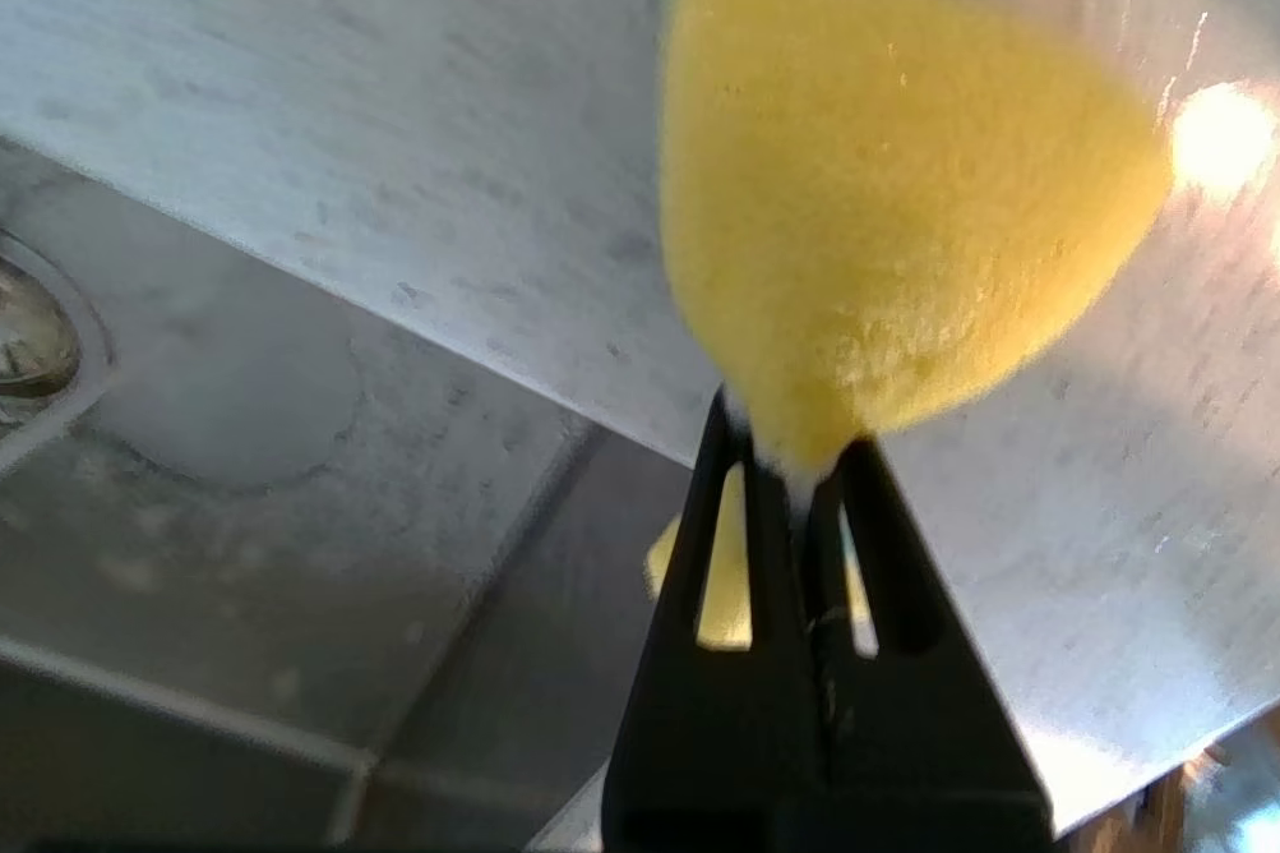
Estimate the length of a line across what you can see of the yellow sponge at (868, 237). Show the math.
Real span ≈ 6.1 cm
Edge pixels: (664, 237), (1141, 237)
Span in pixels = 1141 - 664 = 477 px
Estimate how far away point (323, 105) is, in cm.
11.6
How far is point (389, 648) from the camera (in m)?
0.46
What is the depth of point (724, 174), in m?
0.09
